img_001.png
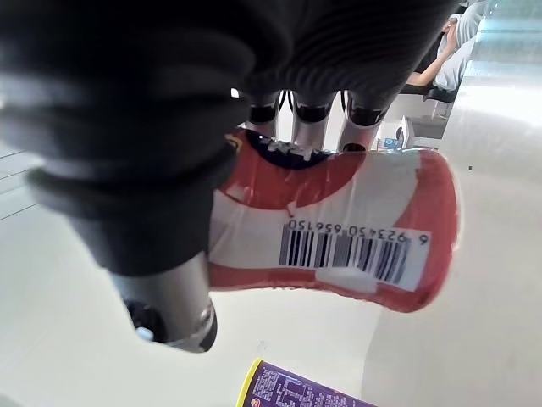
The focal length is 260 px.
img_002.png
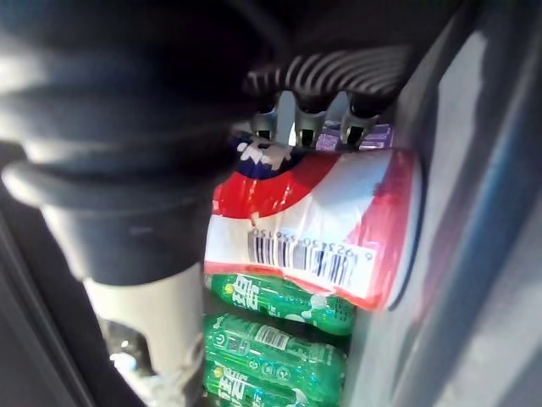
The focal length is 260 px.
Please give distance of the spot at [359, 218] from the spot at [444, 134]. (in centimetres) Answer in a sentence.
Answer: That's roughly 3.2 centimeters.
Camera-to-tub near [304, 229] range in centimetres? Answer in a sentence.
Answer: The tub near [304, 229] sits about 9.0 centimeters away.
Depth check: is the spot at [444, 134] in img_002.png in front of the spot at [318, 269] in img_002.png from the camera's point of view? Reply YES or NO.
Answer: YES
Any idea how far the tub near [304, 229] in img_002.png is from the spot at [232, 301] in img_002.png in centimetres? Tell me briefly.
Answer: ~23.2 centimeters
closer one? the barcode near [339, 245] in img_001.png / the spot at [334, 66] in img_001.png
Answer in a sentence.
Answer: The spot at [334, 66] in img_001.png is nearer the lens.
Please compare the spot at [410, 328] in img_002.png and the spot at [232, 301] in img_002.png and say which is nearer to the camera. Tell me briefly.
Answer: Going with the spot at [410, 328] in img_002.png.
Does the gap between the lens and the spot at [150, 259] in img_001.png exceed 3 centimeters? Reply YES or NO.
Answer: YES
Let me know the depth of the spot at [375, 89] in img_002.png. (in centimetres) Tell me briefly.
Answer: About 8.1 centimeters from the camera.
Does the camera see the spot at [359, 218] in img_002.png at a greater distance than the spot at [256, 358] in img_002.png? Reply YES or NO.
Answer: NO
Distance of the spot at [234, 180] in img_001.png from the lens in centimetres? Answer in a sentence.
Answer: It's roughly 9.4 centimeters from the lens.
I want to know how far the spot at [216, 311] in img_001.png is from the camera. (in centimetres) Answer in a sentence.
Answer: It's roughly 67.6 centimeters from the lens.
